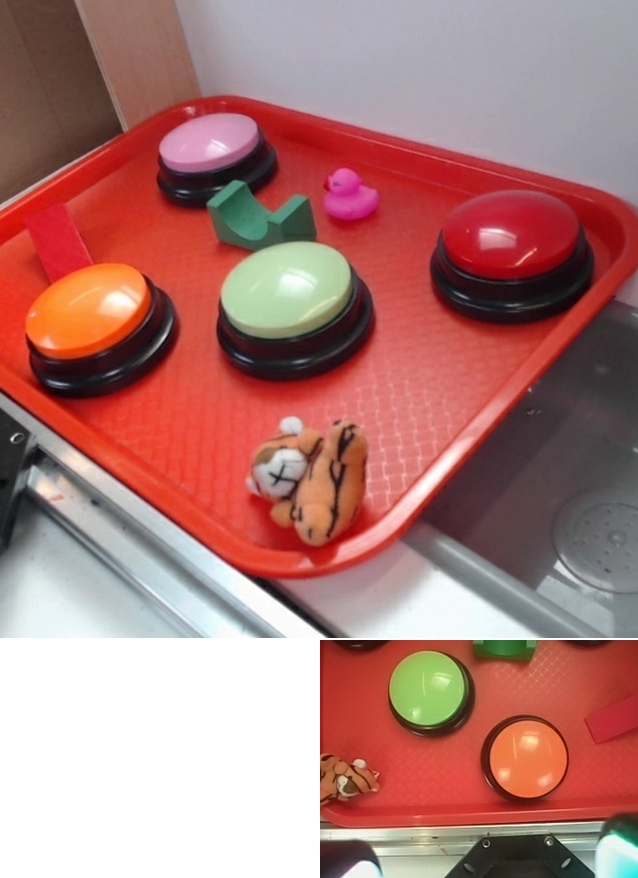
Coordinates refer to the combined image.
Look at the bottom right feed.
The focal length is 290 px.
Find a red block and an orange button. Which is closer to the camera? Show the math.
Red block: pixel (620, 718), depth ≈ 29.0 cm
Orange button: pixel (526, 757), depth ≈ 25.6 cm
Compare the depths: 25.6 < 29.0
Closer: orange button
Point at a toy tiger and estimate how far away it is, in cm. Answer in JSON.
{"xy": [342, 778], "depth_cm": 26.4}
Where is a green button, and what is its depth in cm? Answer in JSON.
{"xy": [430, 690], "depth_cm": 26.1}
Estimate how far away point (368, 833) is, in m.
0.283
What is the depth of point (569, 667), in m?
0.297
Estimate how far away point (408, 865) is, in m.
0.282
